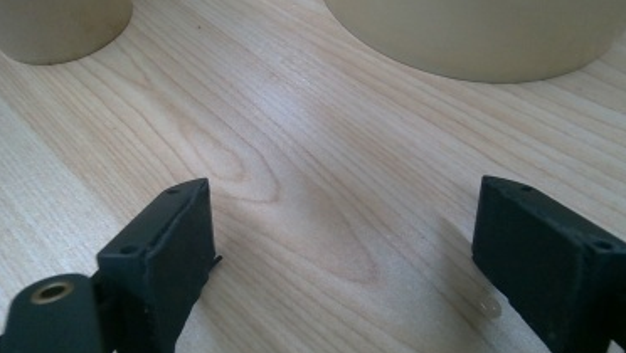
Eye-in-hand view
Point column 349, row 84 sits 13.6 cm from the camera.
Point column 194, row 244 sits 7.8 cm from the camera.
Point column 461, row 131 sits 12.6 cm from the camera.
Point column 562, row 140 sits 12.4 cm from the camera.
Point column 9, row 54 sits 13.8 cm from the camera.
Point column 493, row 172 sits 11.8 cm from the camera.
